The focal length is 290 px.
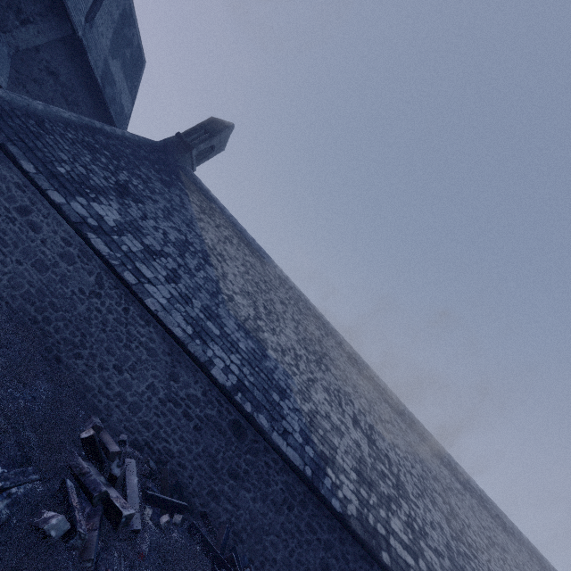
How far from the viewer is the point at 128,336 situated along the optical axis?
7.69 m

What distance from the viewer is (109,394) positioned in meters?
7.27

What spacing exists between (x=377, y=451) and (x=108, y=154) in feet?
51.7

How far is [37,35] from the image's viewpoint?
975 centimetres

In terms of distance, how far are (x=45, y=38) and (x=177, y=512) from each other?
15.4m

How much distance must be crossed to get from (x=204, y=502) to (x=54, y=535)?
4.60 meters

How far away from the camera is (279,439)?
799cm

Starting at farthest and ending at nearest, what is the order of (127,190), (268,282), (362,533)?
(268,282), (127,190), (362,533)

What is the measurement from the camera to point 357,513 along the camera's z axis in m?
8.25

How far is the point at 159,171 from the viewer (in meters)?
13.3

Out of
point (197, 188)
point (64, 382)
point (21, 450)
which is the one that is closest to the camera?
point (21, 450)

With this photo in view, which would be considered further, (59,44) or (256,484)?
(59,44)

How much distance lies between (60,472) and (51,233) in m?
6.13

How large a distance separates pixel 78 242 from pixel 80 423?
4.72m

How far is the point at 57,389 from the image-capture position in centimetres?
663

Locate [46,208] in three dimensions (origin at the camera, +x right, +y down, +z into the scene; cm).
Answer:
(-665, -215, 795)

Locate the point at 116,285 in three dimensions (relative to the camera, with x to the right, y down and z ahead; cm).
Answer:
(-469, 1, 792)

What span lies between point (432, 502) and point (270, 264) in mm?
12893

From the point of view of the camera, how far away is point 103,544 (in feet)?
14.1

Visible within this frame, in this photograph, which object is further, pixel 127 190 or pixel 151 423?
pixel 127 190

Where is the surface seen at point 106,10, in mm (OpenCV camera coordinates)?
(-7710, -11862, 12305)

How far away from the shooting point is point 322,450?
29.4 feet
